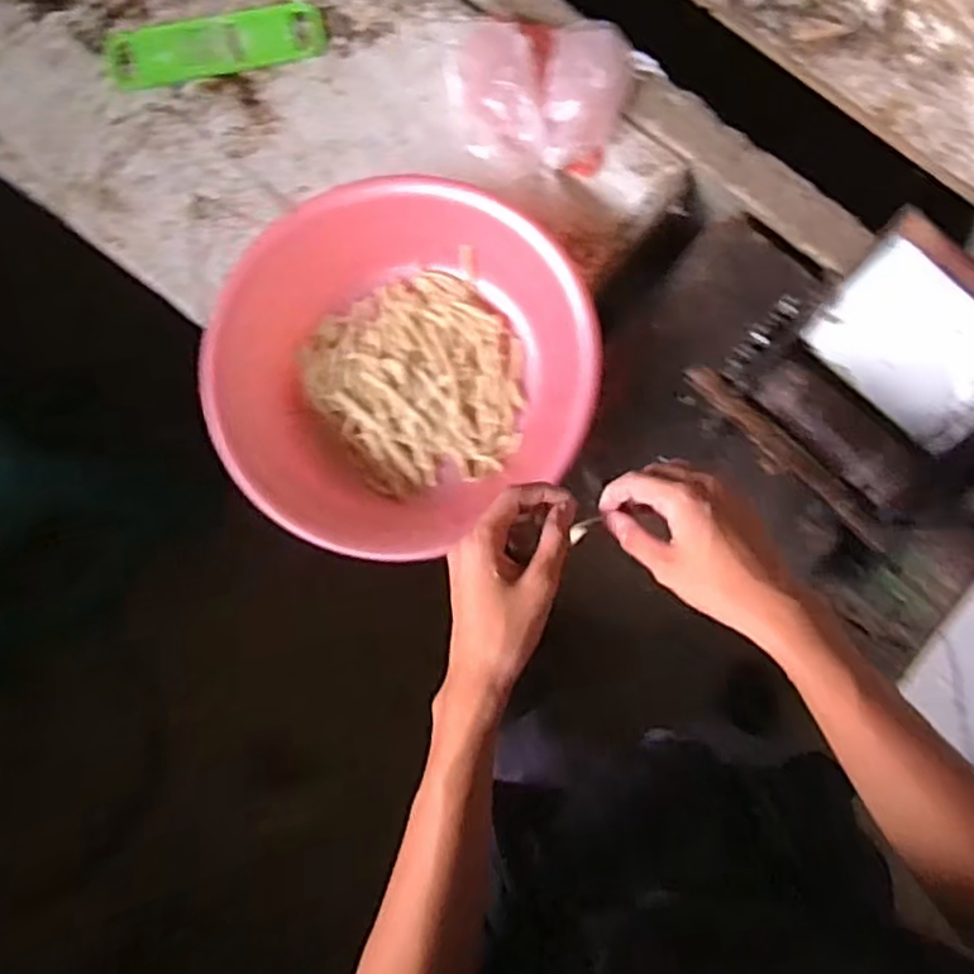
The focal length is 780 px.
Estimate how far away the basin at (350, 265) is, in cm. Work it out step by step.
Endpoints: (198, 369), (601, 369)
Actual size ≈ 47.0 cm
Size in the image = 601 − 198 = 403 px
Depth = focal length × actual size ÷ size in the image = 780 × 47.0 ÷ 403 = 91.0 cm
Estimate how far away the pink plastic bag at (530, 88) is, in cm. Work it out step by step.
Endpoints: (446, 78), (636, 78)
Actual size ≈ 24.4 cm
Size in the image = 636 − 446 = 190 px
Depth = focal length × actual size ÷ size in the image = 780 × 24.4 ÷ 190 = 100.2 cm
